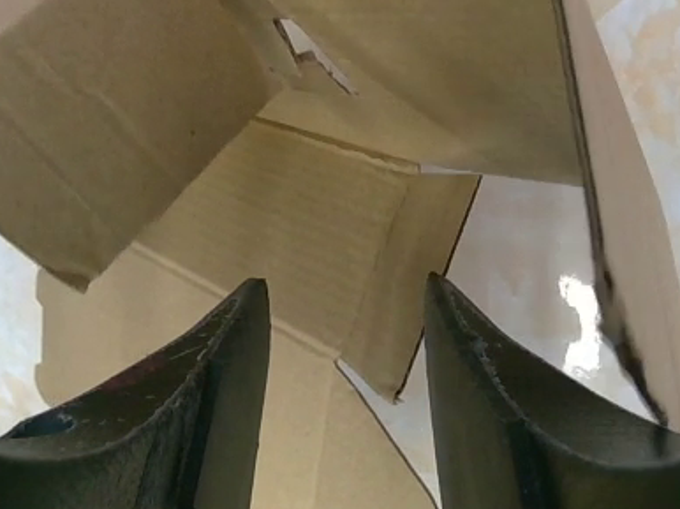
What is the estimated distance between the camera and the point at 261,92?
5.43 inches

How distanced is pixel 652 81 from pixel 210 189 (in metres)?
0.155

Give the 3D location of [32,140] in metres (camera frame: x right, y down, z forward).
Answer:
(-0.049, -0.018, 0.111)

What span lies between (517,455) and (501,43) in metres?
0.064

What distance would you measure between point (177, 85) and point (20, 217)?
0.114 ft

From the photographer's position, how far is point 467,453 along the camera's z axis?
9.5 centimetres

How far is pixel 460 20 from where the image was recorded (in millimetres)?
104

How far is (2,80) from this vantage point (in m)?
0.106

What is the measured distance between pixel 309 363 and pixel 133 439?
13.1cm

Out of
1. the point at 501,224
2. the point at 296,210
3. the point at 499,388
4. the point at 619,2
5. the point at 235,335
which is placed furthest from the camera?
the point at 501,224

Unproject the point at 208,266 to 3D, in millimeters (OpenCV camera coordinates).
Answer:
(-42, 4, 223)

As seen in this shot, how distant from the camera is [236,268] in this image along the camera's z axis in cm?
21.6

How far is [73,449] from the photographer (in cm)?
6.7

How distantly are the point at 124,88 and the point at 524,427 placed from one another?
3.35 inches

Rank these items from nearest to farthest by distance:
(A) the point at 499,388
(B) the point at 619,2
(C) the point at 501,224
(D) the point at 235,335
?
(A) the point at 499,388, (D) the point at 235,335, (B) the point at 619,2, (C) the point at 501,224

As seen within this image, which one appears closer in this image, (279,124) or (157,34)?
(157,34)

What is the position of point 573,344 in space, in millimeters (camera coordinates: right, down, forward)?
(87, 33, 257)

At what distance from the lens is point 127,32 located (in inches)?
4.52

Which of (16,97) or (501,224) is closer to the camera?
(16,97)

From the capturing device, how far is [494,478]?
0.079m

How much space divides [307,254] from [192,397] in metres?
0.116

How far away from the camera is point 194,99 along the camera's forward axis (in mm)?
127

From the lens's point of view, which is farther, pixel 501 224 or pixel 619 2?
pixel 501 224
